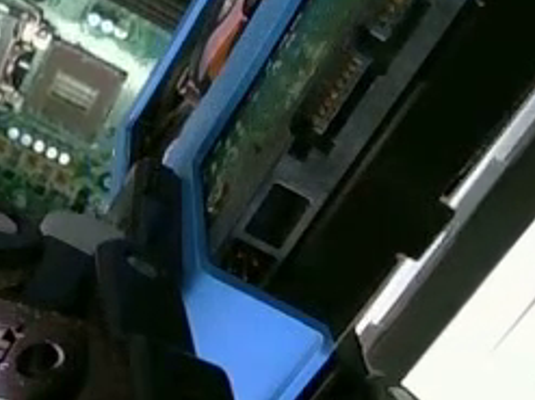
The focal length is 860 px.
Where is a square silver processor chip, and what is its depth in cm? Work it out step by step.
Location: (74, 89)
Edge pixels: (56, 124), (91, 55)
Size in the image = √((91 - 56)² + (124 - 55)²) = 77 px
Real size ≈ 4.0 cm
Distance = focal length · real size / size in the image = 860 · 4.0 / 77 = 44.7 cm
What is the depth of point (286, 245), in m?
0.14
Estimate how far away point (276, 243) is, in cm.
13.8
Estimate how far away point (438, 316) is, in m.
0.32
